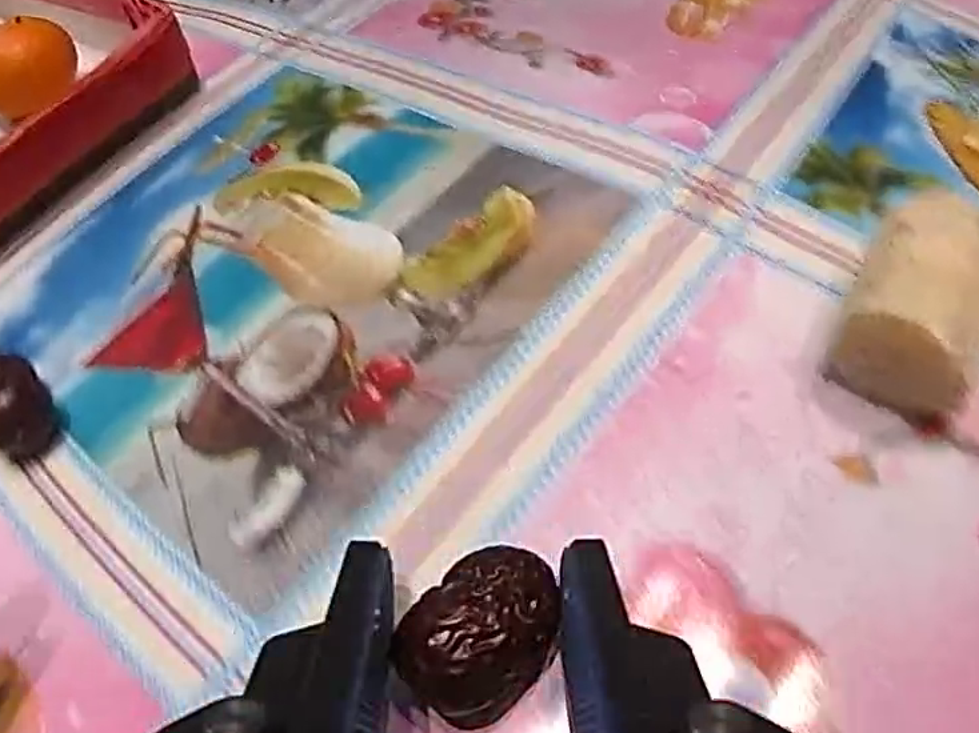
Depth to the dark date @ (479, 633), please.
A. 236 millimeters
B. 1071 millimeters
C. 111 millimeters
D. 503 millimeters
C.

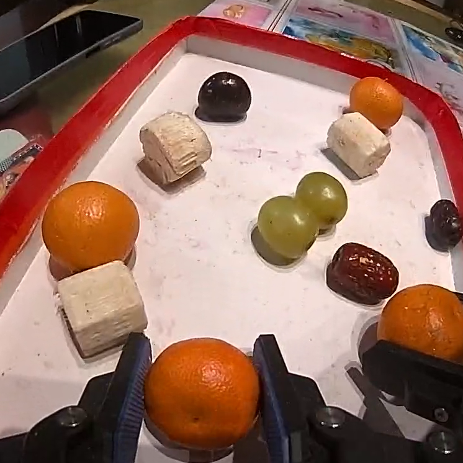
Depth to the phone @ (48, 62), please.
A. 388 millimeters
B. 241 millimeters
B.

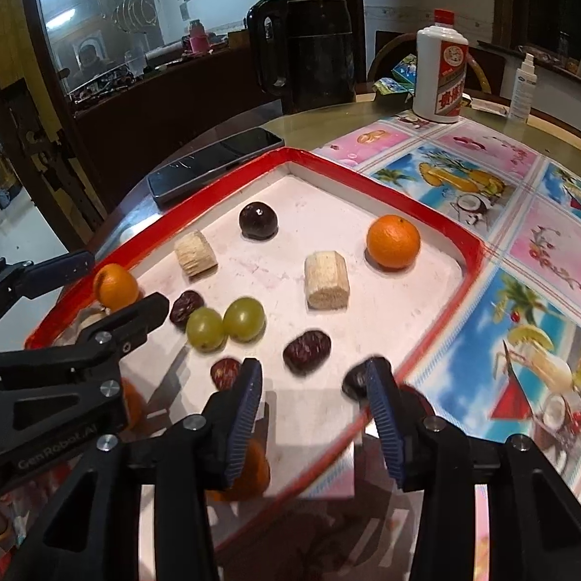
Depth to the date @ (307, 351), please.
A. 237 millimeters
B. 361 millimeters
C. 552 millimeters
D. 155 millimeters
D.

